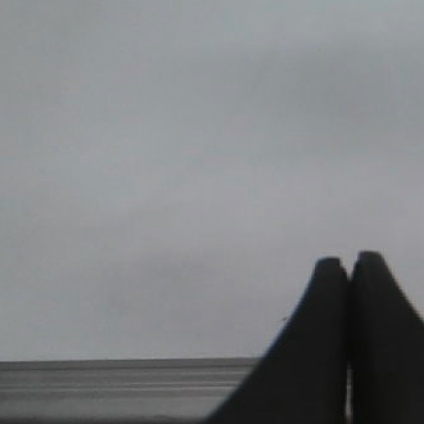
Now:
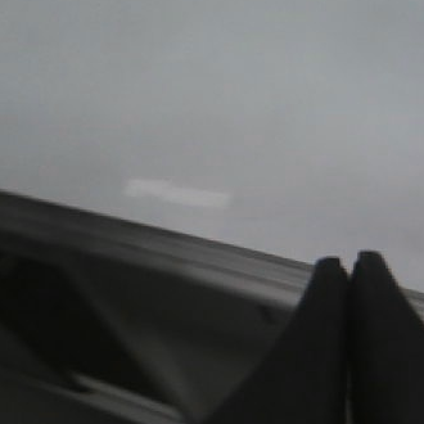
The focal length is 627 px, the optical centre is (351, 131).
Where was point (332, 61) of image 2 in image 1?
[1, 118]
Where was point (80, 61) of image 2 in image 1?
out of view
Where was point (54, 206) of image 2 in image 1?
out of view
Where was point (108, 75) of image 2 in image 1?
out of view
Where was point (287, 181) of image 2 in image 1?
out of view
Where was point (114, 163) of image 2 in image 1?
out of view
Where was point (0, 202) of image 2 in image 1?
out of view
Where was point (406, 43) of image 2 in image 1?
[83, 85]
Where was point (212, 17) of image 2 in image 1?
out of view
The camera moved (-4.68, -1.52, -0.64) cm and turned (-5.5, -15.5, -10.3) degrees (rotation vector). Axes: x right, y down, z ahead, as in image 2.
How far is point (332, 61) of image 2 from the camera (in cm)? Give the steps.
Same point in image 1: (1, 118)
Lens distortion: small
With the camera's turn undone = (1, 118) rotated by (5.5, 15.5, 10.3) degrees = (208, 19)
Shift in x = 208 − 332 = -124 px
Pixels from centre = 208 − 351 = -143 px
Depth = (focal length × move right − pixels from centre × move ahead) ÷ shift = (627 × (-4.68) − (-143) × (-0.64)) ÷ (-124) = (-2934.36 − 91.52) ÷ (-124) = -3025.88 ÷ (-124) = 24.4 cm
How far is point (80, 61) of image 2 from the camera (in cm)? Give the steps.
Same point in image 1: out of view, so can't triangulate
Depth ≈ 29.2 cm
